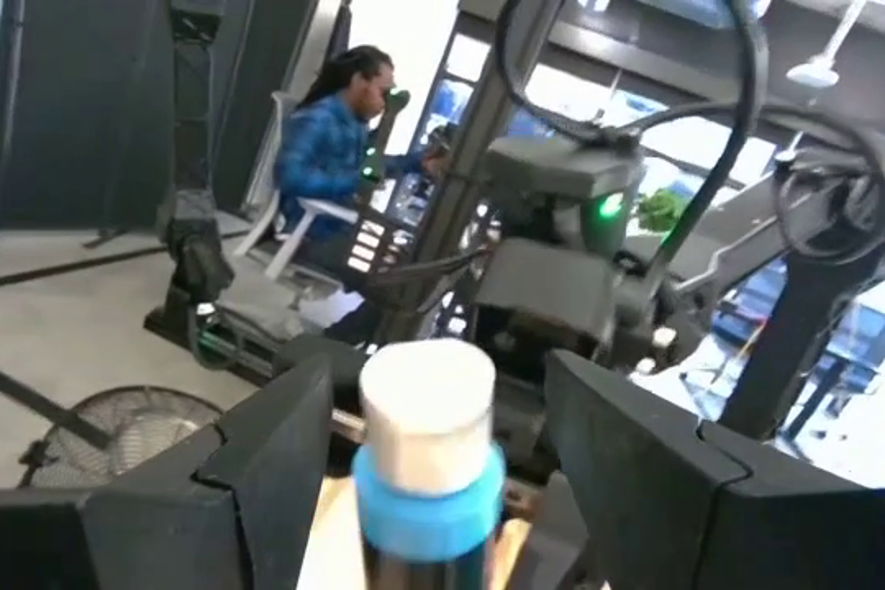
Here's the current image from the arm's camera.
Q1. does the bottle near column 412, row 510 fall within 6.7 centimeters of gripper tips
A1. Yes.

